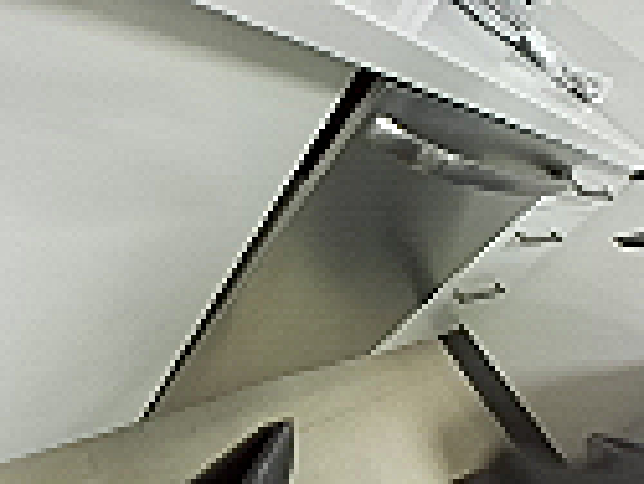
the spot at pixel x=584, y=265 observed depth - 123 centimeters.
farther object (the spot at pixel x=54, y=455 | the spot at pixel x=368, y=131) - The spot at pixel x=54, y=455.
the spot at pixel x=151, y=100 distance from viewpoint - 38 centimeters.
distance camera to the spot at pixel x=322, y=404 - 123 centimeters.
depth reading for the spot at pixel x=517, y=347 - 138 centimeters.
